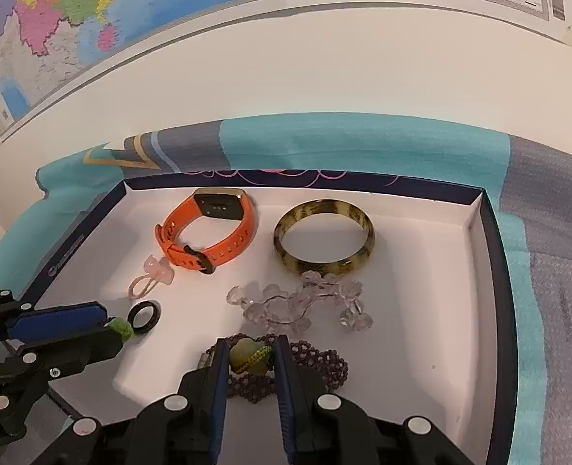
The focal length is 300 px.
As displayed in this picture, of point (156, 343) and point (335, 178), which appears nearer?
point (156, 343)

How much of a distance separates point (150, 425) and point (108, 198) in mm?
239

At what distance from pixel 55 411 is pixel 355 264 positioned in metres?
0.207

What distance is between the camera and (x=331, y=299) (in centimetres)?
14.2

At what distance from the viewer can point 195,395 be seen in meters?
0.078

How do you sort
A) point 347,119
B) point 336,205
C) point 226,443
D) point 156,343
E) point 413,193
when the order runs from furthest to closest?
1. point 347,119
2. point 336,205
3. point 413,193
4. point 156,343
5. point 226,443

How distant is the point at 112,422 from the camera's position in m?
0.113

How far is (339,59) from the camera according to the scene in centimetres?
20.7

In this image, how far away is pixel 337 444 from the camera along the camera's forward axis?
5.9 centimetres

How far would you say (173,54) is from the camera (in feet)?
0.787

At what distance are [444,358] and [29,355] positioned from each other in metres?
0.188

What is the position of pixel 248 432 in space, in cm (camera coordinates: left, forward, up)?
(1.4, 10.7, -8.6)

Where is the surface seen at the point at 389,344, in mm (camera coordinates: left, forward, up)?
(-50, 128, -51)

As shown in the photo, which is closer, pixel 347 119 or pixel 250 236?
pixel 250 236

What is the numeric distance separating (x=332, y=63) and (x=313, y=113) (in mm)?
49

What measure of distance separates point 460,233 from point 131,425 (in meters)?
0.197

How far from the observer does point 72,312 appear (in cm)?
12.6

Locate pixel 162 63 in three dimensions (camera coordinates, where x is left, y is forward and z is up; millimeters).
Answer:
(117, 248, 178)

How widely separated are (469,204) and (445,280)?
0.176 ft

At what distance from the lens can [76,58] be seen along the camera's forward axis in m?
0.257

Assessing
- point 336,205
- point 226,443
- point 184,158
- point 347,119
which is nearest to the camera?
point 226,443

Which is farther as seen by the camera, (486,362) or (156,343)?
(156,343)

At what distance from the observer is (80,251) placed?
0.686ft
